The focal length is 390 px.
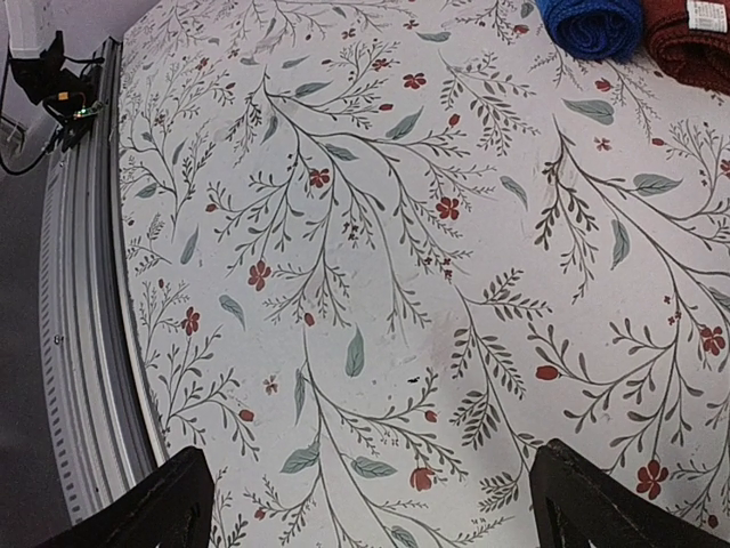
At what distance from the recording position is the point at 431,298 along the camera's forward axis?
0.20 m

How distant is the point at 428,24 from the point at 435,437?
0.29 metres

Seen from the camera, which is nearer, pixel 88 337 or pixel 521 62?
pixel 521 62

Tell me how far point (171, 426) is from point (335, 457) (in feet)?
0.41

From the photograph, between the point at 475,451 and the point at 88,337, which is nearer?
the point at 475,451

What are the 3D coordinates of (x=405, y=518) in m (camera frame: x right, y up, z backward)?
(0.019, -0.124, -0.167)

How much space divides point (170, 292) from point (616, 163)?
1.011 ft

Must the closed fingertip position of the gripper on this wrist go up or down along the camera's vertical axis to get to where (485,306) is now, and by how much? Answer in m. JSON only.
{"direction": "up", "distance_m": 0.035}

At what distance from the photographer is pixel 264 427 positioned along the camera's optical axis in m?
0.21

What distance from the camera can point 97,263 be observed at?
31.5cm

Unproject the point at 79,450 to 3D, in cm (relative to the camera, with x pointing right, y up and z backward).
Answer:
(-25.5, -15.9, -25.4)

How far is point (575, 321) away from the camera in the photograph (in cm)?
17.0

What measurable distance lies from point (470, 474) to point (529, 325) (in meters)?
0.08

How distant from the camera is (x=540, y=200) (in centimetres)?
19.4

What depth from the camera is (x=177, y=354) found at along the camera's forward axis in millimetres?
245

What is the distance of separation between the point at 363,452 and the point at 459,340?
0.08 meters

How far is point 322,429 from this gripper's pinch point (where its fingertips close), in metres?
0.11

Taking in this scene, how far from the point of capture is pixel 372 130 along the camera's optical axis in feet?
0.81

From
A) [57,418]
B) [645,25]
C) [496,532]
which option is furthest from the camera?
[57,418]

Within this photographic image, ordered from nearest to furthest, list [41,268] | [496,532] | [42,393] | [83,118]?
[496,532]
[42,393]
[41,268]
[83,118]

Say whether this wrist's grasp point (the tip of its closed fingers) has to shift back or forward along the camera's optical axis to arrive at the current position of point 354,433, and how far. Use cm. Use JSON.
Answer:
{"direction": "forward", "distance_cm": 9.7}

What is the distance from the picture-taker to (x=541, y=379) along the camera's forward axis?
16.8 cm

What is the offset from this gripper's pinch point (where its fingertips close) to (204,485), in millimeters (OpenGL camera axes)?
(-47, -9, 1)

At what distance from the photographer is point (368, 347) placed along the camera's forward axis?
0.20 m

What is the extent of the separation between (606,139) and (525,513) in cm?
20.7

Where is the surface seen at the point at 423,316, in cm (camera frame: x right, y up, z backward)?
(2.9, -2.3, -19.8)

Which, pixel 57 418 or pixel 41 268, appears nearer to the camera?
pixel 57 418
